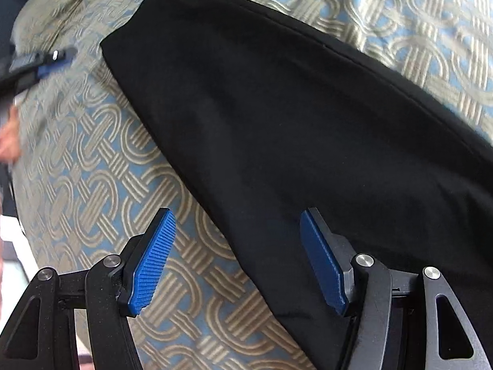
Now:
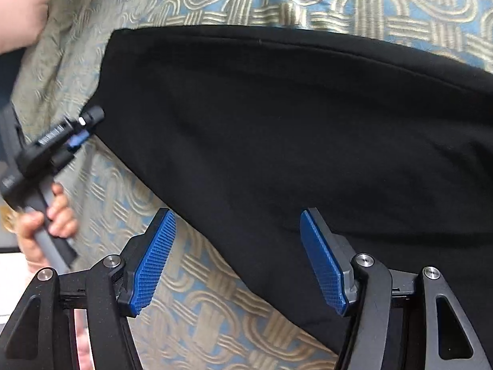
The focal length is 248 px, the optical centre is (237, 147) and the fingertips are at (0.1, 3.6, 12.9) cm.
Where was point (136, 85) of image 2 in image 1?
[176, 34]
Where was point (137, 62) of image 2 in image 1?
[184, 14]
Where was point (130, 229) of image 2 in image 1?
[111, 173]
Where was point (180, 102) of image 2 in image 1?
[219, 66]
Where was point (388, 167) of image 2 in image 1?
[397, 190]
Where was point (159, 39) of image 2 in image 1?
[219, 2]
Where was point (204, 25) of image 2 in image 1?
[270, 9]
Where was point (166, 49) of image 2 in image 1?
[223, 14]
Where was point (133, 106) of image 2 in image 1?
[164, 52]
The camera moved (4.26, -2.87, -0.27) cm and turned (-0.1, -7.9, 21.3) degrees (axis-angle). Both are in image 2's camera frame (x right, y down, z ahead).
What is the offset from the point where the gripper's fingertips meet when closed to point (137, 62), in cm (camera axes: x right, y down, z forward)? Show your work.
Match in image 1: (184, 14)
Lens distortion: large, but it mostly cancels out here
Corrected for the turn = (184, 14) rotated by (0.1, 7.9, -21.3) degrees = (175, 39)
Parallax in x = 175 - 137 = 38 px
Pixels from centre = 175 - 237 = -62 px
Depth = (focal length * move right - pixels from centre * move ahead) / parallax = (248 * 4.26 - (-62) * (-0.27)) / 38 = (1056.48 - 16.74) / 38 = 1039.74 / 38 = 27.4 cm
Right of the camera ~ -12.3 cm
Down from the camera ~ -10.5 cm
Offset = (right, down, depth) - fingertips = (-12.3, -10.5, 27.4) - (0.1, 3.6, 12.9) = (-12.4, -14.1, 14.5) cm
Is that point where the fingertips would close? no
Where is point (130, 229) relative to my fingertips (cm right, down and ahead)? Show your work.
Match in image 1: (111, 173)
Lens distortion: large, but it mostly cancels out here
Corrected for the turn = (111, 173) rotated by (0.1, 7.9, -21.3) degrees = (167, 207)
Parallax in x = 167 - 130 = 37 px
Pixels from centre = 167 - 237 = -70 px
Depth = (focal length * move right - pixels from centre * move ahead) / parallax = (248 * 4.26 - (-70) * (-0.27)) / 37 = (1056.48 - 18.9) / 37 = 1037.58 / 37 = 28.0 cm
Right of the camera ~ -13.6 cm
Down from the camera ~ 10.4 cm
Offset = (right, down, depth) - fingertips = (-13.6, 10.4, 28.0) - (0.1, 3.6, 12.9) = (-13.7, 6.8, 15.1) cm
Is that point where the fingertips would close? no
